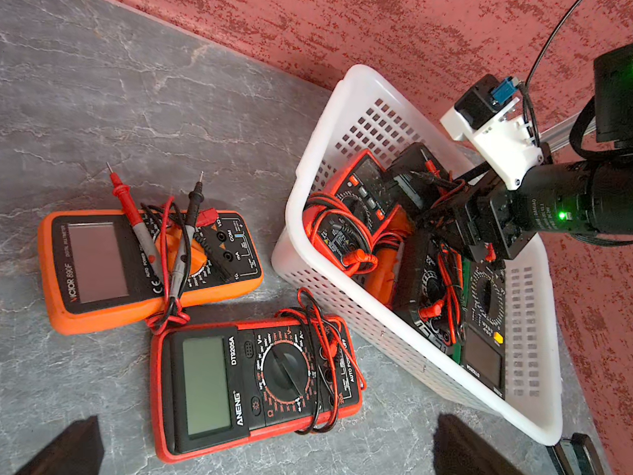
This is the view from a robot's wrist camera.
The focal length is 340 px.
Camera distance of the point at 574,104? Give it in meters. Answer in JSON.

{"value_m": 0.726}

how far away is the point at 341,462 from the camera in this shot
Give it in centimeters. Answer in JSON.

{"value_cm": 33.4}

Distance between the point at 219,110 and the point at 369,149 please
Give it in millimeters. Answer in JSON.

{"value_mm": 189}

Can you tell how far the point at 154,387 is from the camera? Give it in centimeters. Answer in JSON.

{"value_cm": 23.4}

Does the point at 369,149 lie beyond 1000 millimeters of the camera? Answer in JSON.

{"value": false}

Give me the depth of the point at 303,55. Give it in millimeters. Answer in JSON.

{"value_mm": 506}

